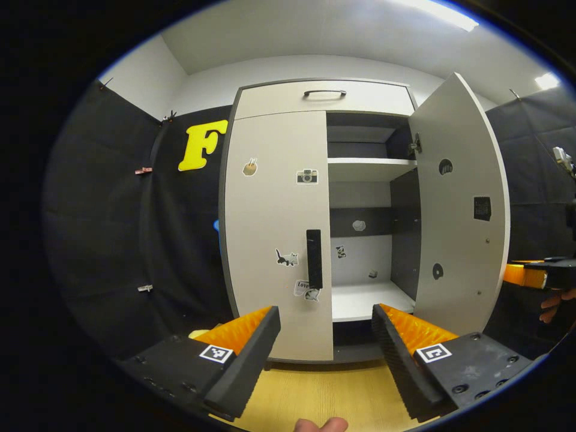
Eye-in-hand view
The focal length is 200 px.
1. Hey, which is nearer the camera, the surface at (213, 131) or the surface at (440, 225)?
The surface at (440, 225).
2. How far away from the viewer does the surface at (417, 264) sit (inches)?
18 in.
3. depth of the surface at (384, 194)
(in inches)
27 in.
